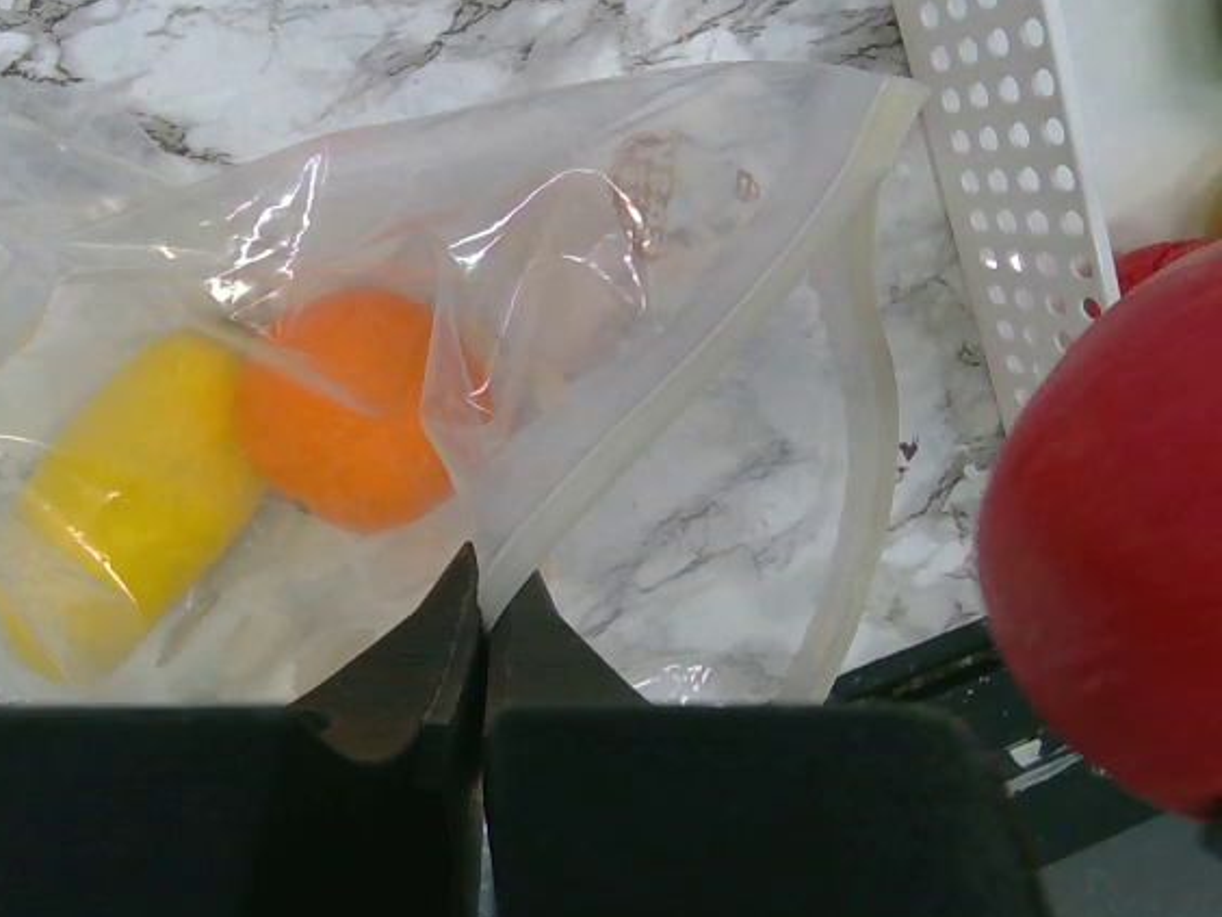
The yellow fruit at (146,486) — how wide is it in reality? 6 cm
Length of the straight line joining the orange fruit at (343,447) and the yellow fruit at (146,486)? 6 cm
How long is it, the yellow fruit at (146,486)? 11 cm
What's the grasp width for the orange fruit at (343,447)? 5 cm
